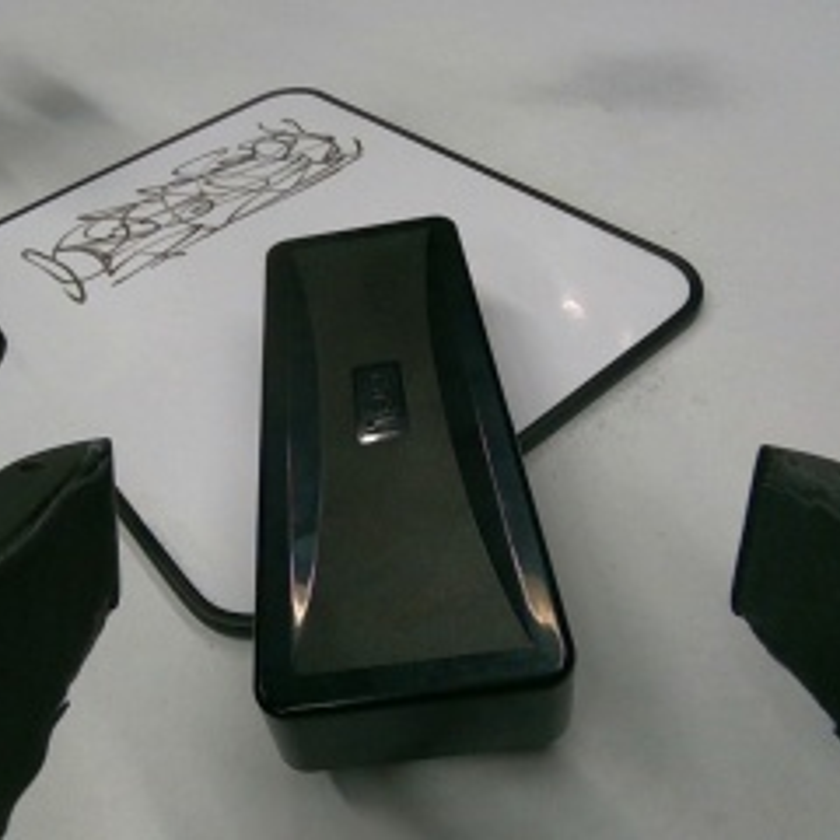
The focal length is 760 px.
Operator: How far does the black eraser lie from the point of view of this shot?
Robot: 13.8 centimetres.
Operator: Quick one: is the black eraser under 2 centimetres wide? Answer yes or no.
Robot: No.
